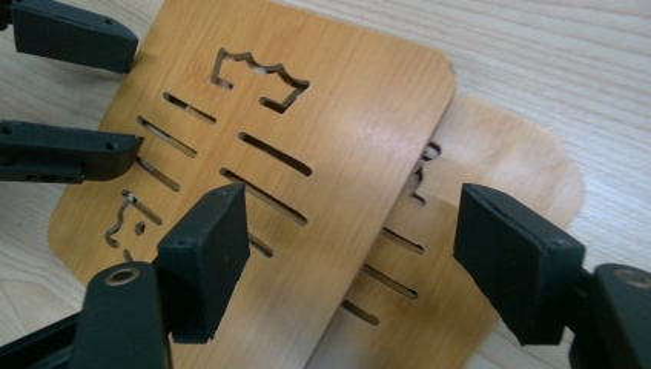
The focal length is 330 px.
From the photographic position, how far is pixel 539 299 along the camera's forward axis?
64 mm

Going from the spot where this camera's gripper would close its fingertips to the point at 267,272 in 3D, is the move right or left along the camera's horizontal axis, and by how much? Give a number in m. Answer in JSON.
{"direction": "left", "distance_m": 0.026}

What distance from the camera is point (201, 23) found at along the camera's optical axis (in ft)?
0.466

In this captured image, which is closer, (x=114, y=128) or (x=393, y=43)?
(x=393, y=43)

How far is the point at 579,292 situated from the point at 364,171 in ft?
0.183

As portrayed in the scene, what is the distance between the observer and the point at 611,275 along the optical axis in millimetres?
61

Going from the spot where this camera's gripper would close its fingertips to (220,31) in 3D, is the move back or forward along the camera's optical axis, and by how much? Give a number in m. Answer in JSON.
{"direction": "forward", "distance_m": 0.026}

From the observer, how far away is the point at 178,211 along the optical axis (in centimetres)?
12.0

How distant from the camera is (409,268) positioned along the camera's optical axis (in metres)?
0.118

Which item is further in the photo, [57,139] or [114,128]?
[114,128]

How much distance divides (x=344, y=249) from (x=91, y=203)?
122 mm

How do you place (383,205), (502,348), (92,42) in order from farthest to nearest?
(92,42) → (502,348) → (383,205)

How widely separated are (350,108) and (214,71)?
6.3 centimetres

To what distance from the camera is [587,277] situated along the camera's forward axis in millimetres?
65

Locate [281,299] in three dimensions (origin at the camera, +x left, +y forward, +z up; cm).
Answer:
(1.4, 11.3, -3.8)

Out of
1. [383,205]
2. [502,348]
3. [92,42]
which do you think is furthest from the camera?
[92,42]

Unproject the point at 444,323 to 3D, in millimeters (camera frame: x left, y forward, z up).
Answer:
(-41, 113, -47)

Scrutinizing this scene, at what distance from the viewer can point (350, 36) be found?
0.117m

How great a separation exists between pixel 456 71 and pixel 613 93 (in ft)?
0.175

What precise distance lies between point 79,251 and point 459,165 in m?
0.163

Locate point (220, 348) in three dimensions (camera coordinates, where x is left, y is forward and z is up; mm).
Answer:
(35, 112, -55)

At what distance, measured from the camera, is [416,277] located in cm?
11.7

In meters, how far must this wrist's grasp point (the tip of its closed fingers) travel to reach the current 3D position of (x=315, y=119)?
0.034

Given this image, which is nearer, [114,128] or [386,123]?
[386,123]

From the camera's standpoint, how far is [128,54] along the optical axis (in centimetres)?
14.5

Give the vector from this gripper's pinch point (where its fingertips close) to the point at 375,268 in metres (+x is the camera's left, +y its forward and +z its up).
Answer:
(-0.010, 0.008, -0.022)

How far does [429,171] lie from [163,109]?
11.3 cm
